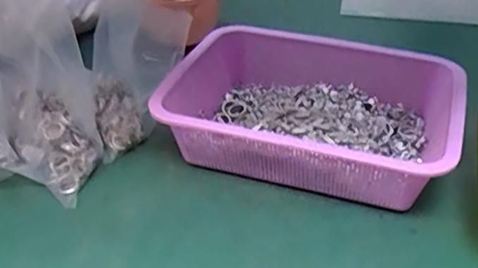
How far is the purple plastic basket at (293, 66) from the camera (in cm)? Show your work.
Edge pixels: (152, 93), (463, 145)
Physical span ≈ 34.8 cm
Span in pixels = sqrt((463 - 152)^2 + (145 - 93)^2) = 315 px
Focal length ≈ 560 px
Depth = focal length * physical span / span in pixels = 560 * 34.8 / 315 = 61.9 cm
